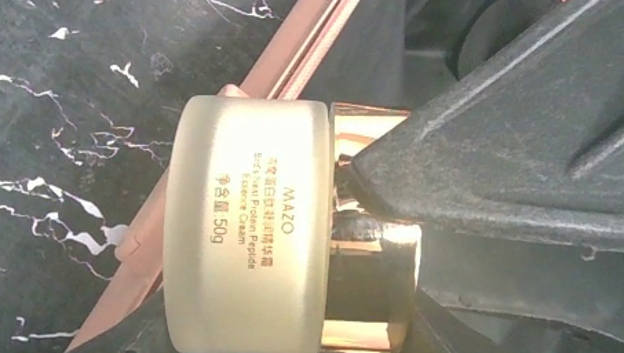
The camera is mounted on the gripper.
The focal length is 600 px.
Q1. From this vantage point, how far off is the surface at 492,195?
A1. About 0.100 metres.

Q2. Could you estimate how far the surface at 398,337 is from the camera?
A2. 0.097 metres from the camera.

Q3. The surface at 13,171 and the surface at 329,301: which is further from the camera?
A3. The surface at 13,171, by depth.

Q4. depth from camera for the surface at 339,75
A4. The camera is 0.263 metres from the surface at 339,75.

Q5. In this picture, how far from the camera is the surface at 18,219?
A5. 0.265 metres from the camera.

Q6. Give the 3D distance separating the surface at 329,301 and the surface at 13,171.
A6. That's roughly 0.210 metres.

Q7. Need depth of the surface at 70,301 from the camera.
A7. The camera is 0.277 metres from the surface at 70,301.

